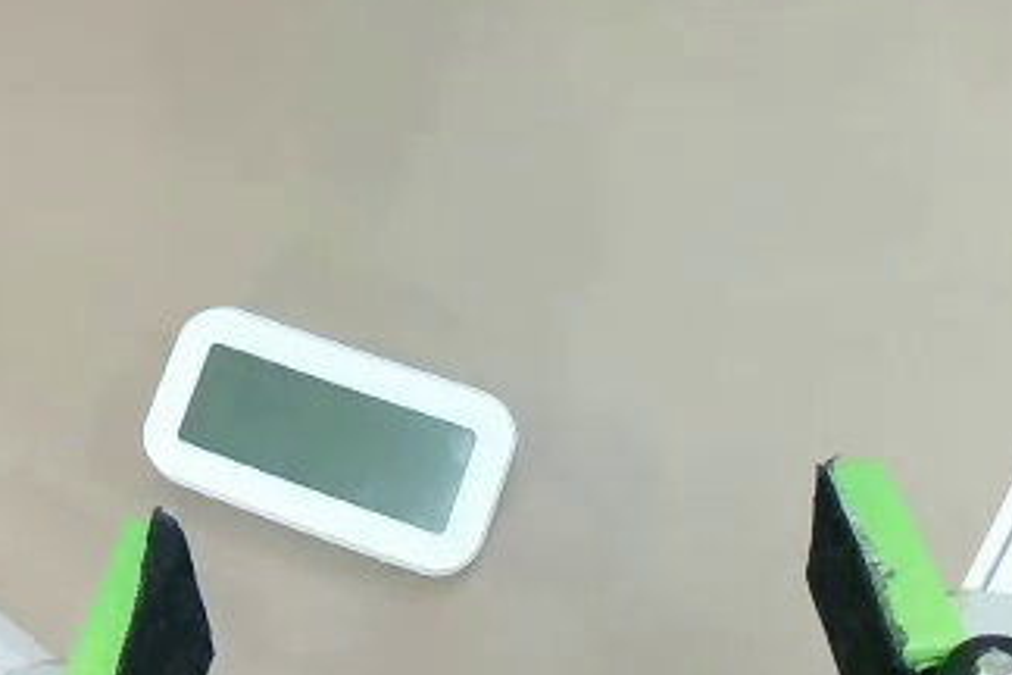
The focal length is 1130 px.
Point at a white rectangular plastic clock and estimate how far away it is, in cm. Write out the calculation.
Pixel: (367, 454)
Edges: (162, 385), (496, 497)
Span in pixels = sqrt((496 - 162)^2 + (497 - 385)^2) = 352 px
True span ≈ 13.5 cm
Depth = focal length * true span / span in pixels = 1130 * 13.5 / 352 = 43.3 cm
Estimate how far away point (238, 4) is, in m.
0.528
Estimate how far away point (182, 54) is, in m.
0.522
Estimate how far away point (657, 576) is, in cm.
43.2
